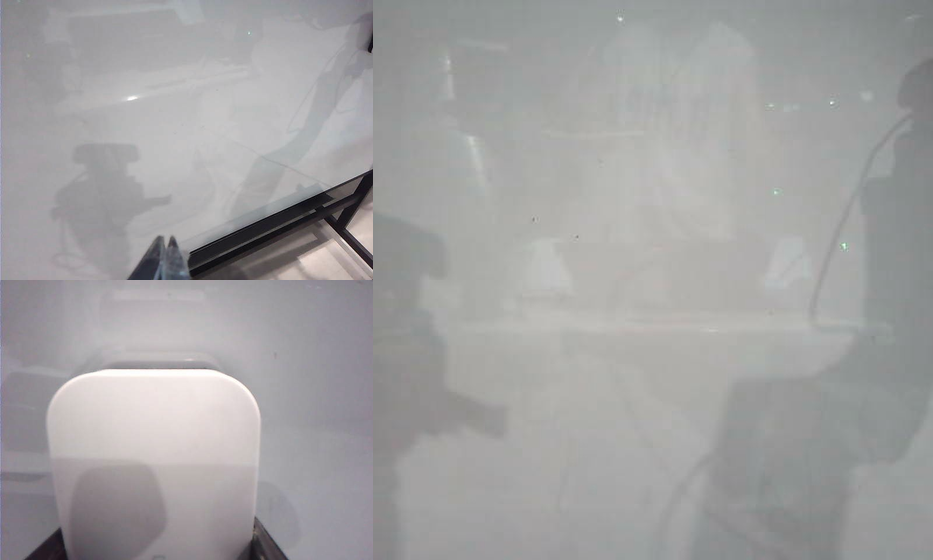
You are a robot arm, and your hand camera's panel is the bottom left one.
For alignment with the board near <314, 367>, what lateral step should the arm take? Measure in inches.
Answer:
right: 2.2 inches
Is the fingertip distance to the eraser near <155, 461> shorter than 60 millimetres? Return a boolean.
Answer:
true
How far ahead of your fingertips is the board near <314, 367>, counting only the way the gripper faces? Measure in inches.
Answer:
1.5 inches
